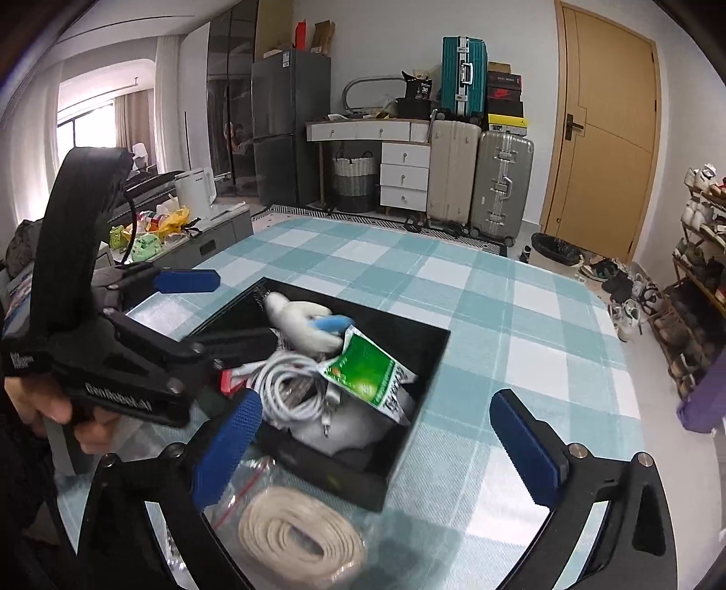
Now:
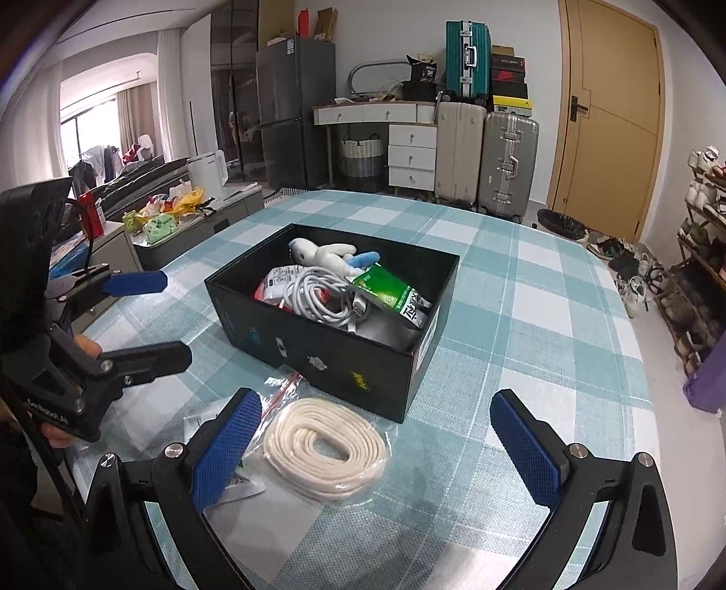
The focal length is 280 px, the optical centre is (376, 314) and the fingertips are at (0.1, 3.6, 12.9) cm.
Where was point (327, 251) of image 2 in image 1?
[301, 312]
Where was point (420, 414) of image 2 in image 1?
[400, 503]
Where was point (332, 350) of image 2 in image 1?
[303, 456]
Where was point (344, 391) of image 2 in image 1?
[319, 483]
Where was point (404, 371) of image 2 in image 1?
[378, 491]
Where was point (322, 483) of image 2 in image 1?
[297, 577]
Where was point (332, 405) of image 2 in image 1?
[306, 498]
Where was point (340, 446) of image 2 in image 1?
[314, 541]
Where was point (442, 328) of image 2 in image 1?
[428, 403]
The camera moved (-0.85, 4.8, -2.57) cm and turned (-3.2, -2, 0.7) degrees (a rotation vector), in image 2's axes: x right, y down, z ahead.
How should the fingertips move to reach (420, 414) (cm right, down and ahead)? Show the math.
Same point in image 1: (400, 503)
Lens distortion: too large to triangulate
Depth by eye ~ 19.1 cm
Right of the camera ~ 3.1 cm
Down from the camera ~ 7.2 cm
Offset = (right, down, depth) - fingertips = (3.1, 7.2, 19.1) - (0.1, 3.6, 12.9) = (3.0, 3.6, 6.2) cm
Would closing now pinch that exact spot? no
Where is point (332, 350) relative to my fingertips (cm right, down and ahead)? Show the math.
Same point in image 1: (303, 456)
Lens distortion: too large to triangulate
Depth by eye ~ 16.5 cm
Right of the camera = (x - centre x) * depth / focal length = (332 - 376) * 16.5 / 280 = -2.6 cm
Down from the camera = (y - centre y) * depth / focal length = (350 - 314) * 16.5 / 280 = 2.1 cm
Offset = (right, down, depth) - fingertips = (-2.6, 2.1, 16.5) - (0.1, 3.6, 12.9) = (-2.7, -1.5, 3.6) cm
Would closing now pinch that exact spot? no
